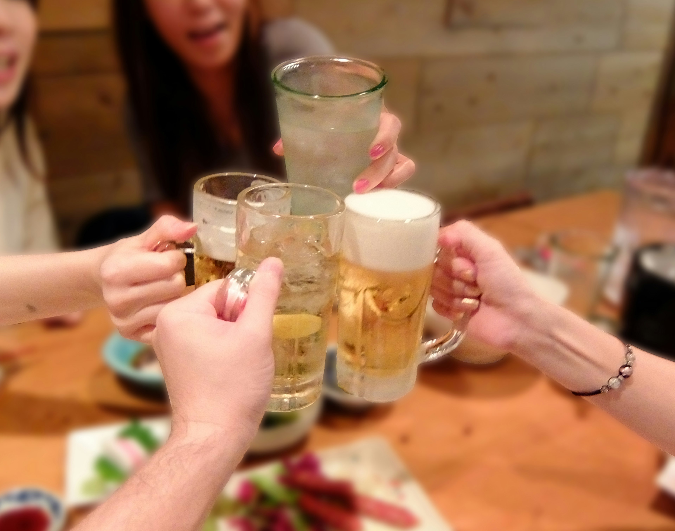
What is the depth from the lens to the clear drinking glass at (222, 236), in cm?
61.9
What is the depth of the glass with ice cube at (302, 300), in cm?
58.5
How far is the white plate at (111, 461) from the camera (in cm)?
109.5
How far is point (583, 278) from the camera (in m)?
1.488
